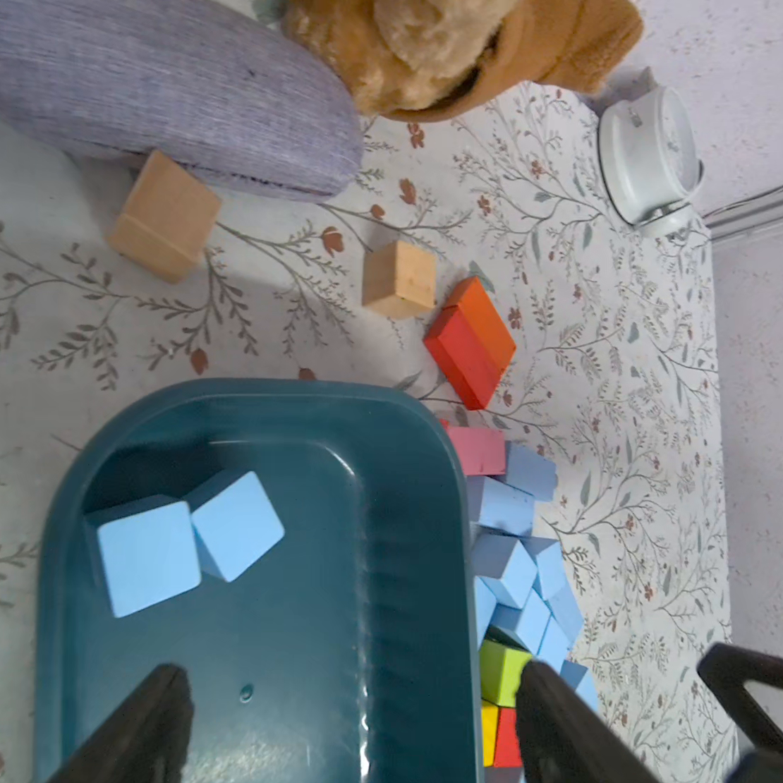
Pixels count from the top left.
To center on the brown plush toy, the arm must translate right.
Along the gripper's pointing direction, the teal tray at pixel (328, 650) lies ahead of the fingertips by 96mm.
Along the tool axis, the brown plush toy sits beyond the tool tip by 181mm.
Horizontally, the teal tray is offset from the gripper to the left.
